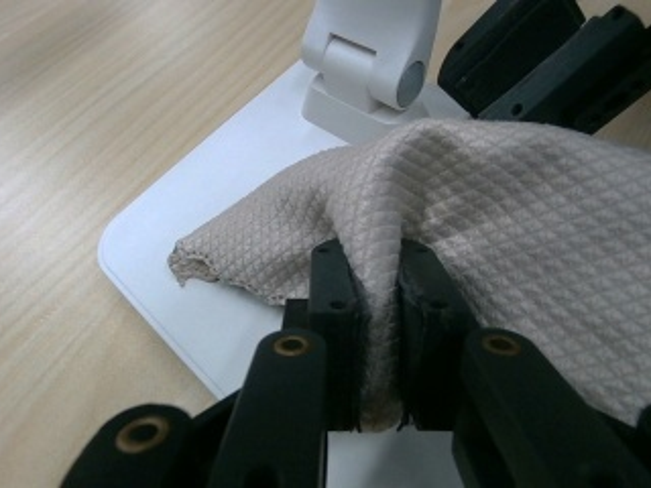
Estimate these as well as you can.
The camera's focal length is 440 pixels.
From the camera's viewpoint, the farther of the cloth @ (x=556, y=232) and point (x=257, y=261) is point (x=257, y=261).
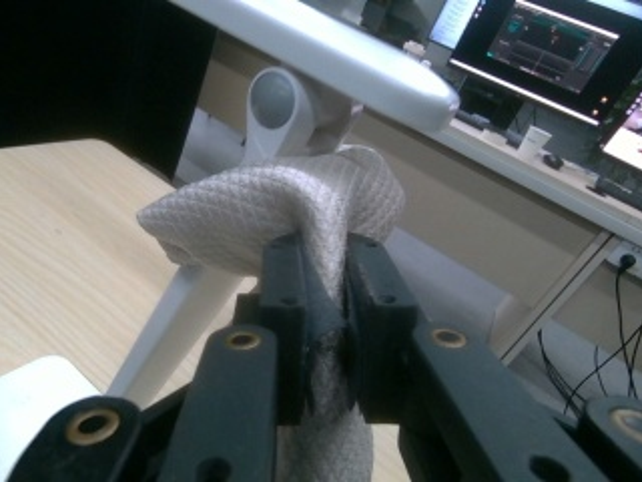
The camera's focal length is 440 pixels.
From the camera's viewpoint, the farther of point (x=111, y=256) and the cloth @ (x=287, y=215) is point (x=111, y=256).
